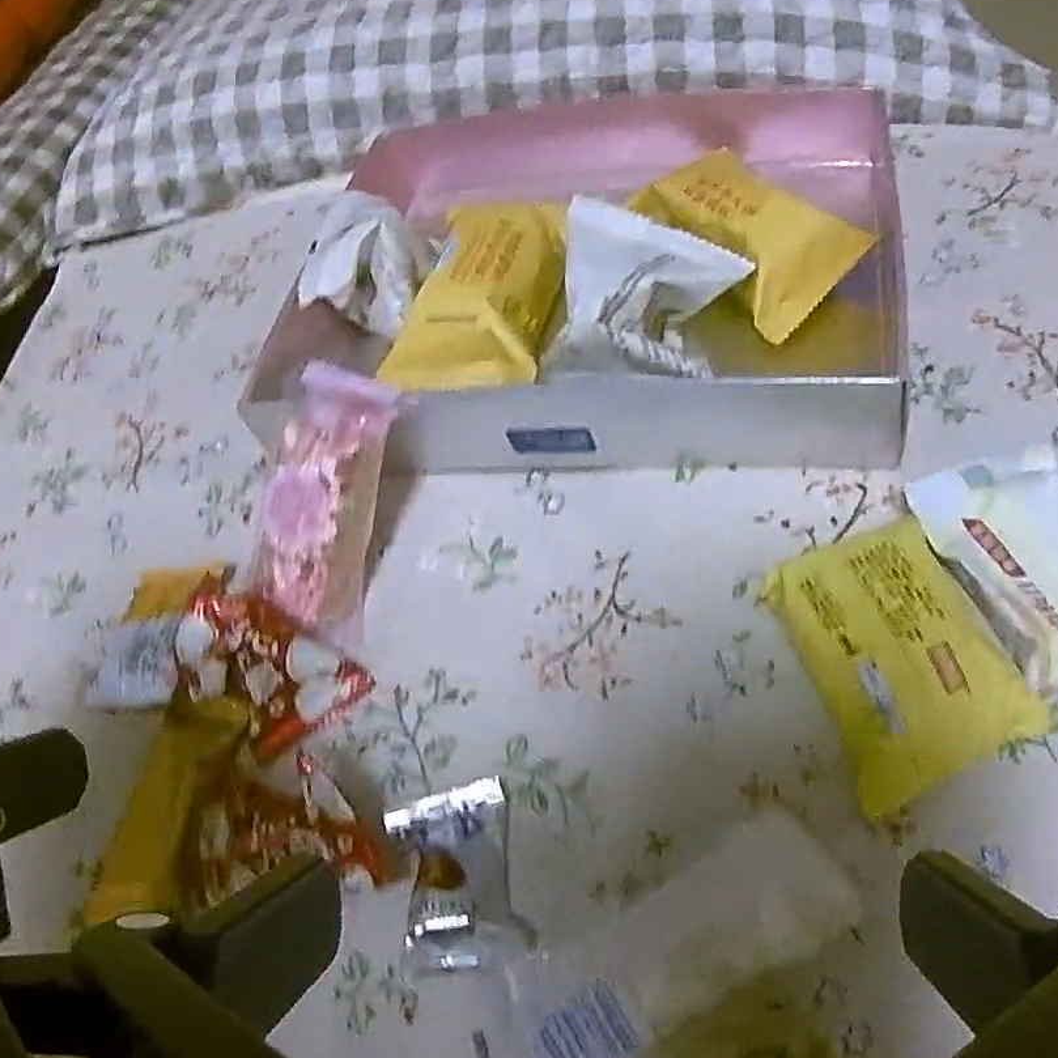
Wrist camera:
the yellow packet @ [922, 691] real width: 54 mm
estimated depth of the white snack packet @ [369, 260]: 385 mm
